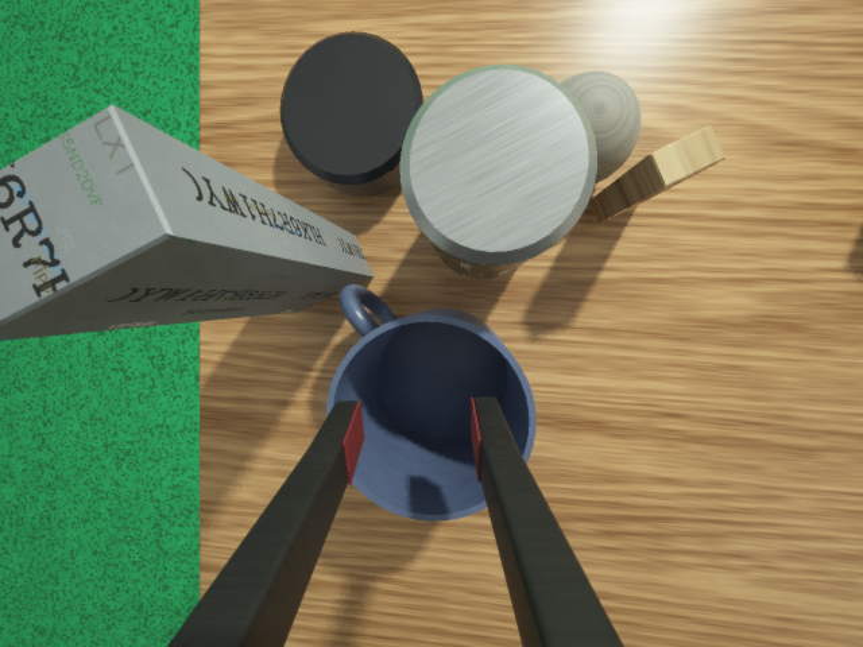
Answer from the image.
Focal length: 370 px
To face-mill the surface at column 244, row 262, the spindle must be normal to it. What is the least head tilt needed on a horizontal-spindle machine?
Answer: 0 deg
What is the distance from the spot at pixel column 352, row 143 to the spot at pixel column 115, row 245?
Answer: 16 centimeters
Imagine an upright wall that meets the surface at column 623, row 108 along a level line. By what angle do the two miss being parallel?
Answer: 65 deg
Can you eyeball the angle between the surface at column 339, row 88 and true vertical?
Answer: 90 deg
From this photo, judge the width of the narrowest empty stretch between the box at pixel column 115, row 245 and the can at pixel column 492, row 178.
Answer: 5 centimeters
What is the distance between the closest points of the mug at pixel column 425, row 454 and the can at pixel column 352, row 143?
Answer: 6 centimeters
